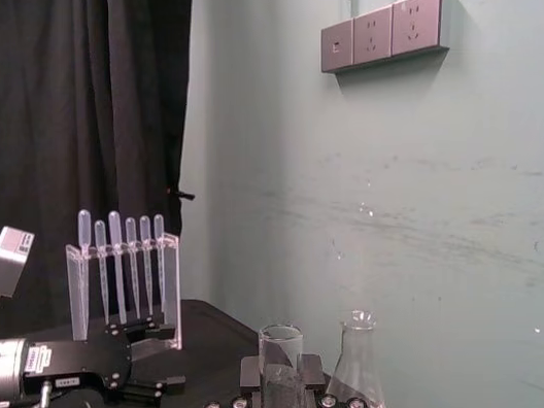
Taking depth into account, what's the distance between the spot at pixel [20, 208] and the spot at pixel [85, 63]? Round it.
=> 17 inches.
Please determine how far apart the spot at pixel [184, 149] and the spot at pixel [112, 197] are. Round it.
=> 21 inches.
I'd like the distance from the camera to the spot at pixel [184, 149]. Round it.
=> 60 inches.
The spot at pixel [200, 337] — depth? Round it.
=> 28 inches.
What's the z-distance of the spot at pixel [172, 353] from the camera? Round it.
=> 26 inches.
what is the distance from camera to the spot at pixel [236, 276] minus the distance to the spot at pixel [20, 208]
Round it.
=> 8 inches.
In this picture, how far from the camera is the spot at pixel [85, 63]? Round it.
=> 40 inches.
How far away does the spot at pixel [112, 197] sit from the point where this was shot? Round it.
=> 40 inches.
